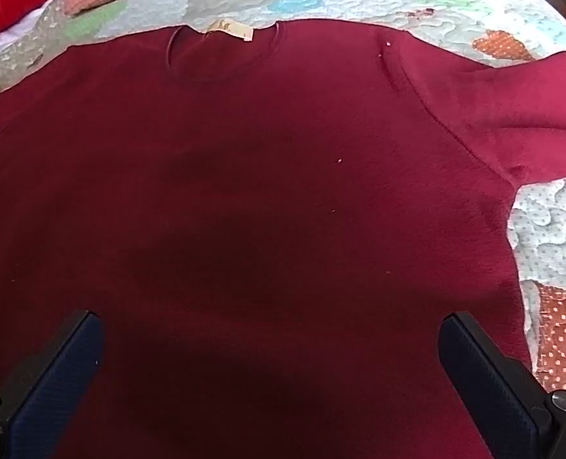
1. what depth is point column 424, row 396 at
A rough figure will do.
13 centimetres.
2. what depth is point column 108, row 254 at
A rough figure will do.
18 centimetres.
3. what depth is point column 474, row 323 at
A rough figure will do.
10 centimetres.
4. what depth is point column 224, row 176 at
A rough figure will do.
21 centimetres.
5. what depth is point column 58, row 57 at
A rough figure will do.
32 centimetres.
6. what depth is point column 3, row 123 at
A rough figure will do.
26 centimetres.
